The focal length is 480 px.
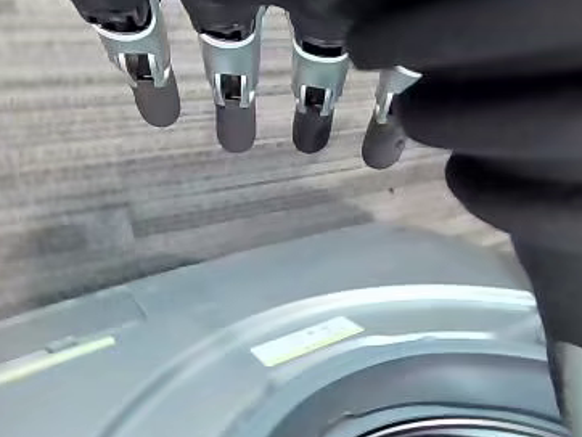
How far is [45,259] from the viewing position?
57.7 cm

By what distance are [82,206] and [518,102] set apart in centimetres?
58.7

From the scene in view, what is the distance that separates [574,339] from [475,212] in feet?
0.088

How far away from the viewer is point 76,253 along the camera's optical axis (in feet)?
1.928

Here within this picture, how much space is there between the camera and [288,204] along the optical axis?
68.2 cm

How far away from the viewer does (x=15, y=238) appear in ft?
1.843

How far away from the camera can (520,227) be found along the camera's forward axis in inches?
2.51

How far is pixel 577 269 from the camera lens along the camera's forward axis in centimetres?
6.4

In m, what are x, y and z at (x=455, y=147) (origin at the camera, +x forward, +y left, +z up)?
(0.064, -0.022, 0.010)

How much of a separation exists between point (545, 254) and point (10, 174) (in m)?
0.581

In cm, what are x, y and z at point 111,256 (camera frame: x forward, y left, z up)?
(60.7, 21.1, -4.5)

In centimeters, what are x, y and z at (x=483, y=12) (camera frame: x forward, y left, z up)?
(5.1, -2.1, 2.2)

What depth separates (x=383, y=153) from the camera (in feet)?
0.640

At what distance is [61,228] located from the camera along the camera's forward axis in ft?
1.890

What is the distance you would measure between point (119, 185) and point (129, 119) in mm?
77

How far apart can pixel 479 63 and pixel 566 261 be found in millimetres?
30

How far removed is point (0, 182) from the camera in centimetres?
54.4
